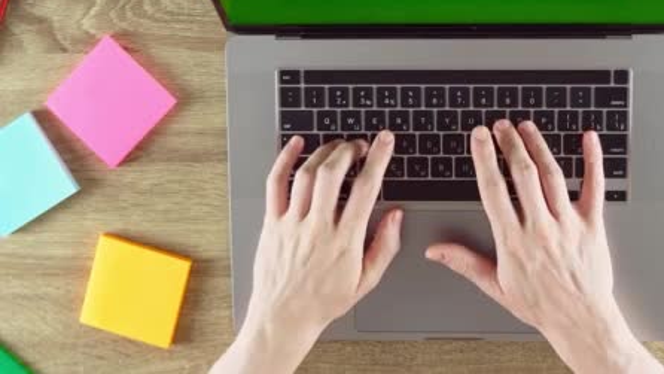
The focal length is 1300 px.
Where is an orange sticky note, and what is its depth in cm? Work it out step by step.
Pixel: (136, 291)
Edge pixels: (96, 252), (174, 330)
Apparent size = √((174 - 96)² + (330 - 252)²) = 110 px
Actual size ≈ 9.0 cm
Depth = focal length × actual size / apparent size = 1300 × 9.0 / 110 = 106.4 cm
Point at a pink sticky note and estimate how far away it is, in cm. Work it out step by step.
Pixel: (110, 102)
Edge pixels: (85, 57), (136, 145)
Apparent size = √((136 - 85)² + (145 - 57)²) = 102 px
Actual size ≈ 8.2 cm
Depth = focal length × actual size / apparent size = 1300 × 8.2 / 102 = 104.5 cm
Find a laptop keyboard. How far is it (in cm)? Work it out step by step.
Pixel: (453, 119)
Edge pixels: (280, 113), (629, 125)
Apparent size = √((629 - 280)² + (125 - 113)²) = 349 px
Actual size ≈ 27.3 cm
Depth = focal length × actual size / apparent size = 1300 × 27.3 / 349 = 101.7 cm
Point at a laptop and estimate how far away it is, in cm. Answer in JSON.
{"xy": [457, 66], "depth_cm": 101.9}
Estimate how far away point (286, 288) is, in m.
1.017
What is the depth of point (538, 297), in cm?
100.8
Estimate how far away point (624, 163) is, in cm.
102.1
